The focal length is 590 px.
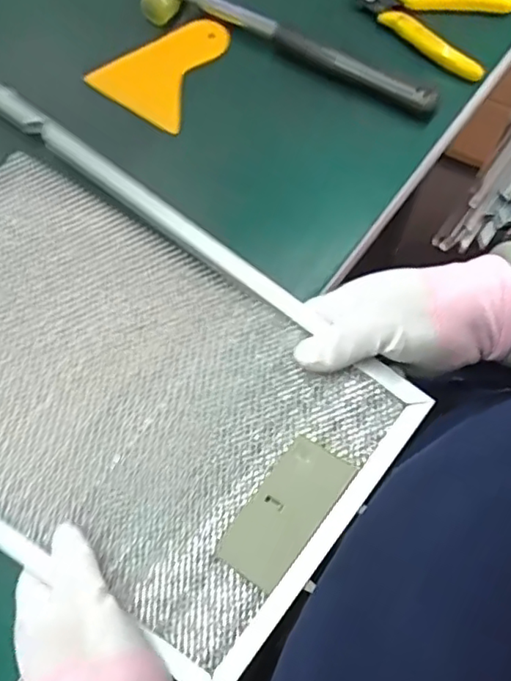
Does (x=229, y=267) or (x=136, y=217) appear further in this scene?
(x=136, y=217)

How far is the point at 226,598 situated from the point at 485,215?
1.626 feet

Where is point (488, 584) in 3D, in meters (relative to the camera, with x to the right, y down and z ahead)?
(0.078, 0.082, 0.184)

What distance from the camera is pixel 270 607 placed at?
11.77 inches

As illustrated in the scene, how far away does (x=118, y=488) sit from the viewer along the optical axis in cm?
34.2

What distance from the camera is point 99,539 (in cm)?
32.7

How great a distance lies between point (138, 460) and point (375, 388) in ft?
0.488

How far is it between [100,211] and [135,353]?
0.346 ft

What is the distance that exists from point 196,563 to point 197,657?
0.051 m

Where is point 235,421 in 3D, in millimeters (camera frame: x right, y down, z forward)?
(-12, 51, 357)

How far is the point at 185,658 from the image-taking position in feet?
0.951

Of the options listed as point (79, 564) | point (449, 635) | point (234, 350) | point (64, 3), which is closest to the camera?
point (449, 635)

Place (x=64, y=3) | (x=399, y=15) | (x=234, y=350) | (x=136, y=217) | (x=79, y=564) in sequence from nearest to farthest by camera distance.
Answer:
(x=79, y=564) → (x=234, y=350) → (x=136, y=217) → (x=399, y=15) → (x=64, y=3)

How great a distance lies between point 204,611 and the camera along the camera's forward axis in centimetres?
30.3

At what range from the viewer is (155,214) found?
1.368 ft

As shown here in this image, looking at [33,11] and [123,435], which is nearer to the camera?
[123,435]

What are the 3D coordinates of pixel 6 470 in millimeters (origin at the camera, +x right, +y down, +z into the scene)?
(-151, 80, 351)

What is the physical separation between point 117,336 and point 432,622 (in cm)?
27.4

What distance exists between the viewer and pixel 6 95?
472 mm

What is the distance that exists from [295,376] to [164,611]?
15.7 centimetres

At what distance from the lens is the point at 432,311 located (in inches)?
12.86

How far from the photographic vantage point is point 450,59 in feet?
1.590

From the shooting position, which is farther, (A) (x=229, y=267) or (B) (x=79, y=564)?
(A) (x=229, y=267)
